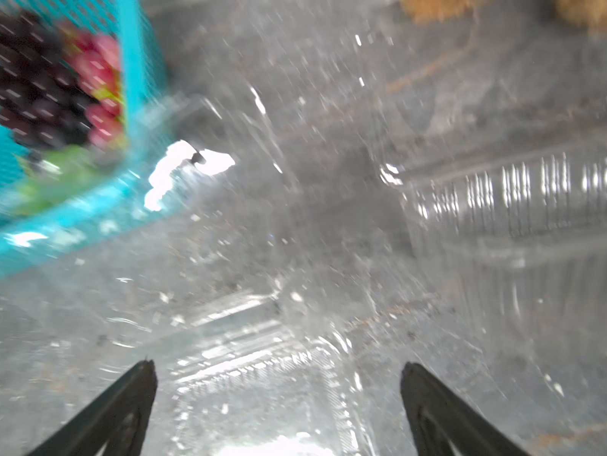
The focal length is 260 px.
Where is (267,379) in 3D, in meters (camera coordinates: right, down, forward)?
(-0.030, 0.115, 0.205)

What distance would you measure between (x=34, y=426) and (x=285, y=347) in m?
0.25

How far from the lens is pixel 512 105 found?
22.9 centimetres

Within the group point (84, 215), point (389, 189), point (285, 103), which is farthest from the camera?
point (285, 103)

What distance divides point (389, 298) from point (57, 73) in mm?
361

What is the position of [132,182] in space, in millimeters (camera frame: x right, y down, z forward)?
(-101, -25, 142)

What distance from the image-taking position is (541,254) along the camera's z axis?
8.00 inches

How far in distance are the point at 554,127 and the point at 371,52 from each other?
0.16m

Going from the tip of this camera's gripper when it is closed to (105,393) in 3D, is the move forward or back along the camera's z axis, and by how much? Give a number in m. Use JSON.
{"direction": "back", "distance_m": 0.031}

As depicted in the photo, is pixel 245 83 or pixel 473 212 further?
pixel 245 83

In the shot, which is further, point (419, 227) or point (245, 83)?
point (245, 83)

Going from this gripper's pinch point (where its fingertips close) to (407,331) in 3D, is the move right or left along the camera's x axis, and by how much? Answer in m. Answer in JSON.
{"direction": "right", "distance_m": 0.086}

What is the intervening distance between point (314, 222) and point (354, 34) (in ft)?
0.62

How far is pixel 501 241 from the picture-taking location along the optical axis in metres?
0.21

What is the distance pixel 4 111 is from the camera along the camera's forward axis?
0.686 ft

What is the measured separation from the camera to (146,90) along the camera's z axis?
15.5 centimetres

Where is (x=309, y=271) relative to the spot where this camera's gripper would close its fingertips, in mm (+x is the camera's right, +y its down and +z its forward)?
(11, -16, 125)

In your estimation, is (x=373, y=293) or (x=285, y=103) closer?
(x=373, y=293)

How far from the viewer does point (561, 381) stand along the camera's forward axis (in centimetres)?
18.5

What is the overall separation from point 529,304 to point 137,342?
0.32m

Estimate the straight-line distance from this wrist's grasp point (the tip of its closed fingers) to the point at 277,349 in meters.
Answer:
0.12

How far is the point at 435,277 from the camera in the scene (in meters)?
0.21

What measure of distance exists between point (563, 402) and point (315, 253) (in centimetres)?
18.6

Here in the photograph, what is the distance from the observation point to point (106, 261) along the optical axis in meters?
0.25

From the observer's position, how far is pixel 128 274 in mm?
240

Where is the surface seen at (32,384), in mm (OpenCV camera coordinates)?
(-267, 144, 228)

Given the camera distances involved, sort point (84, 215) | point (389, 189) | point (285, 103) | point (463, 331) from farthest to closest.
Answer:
point (285, 103), point (389, 189), point (463, 331), point (84, 215)
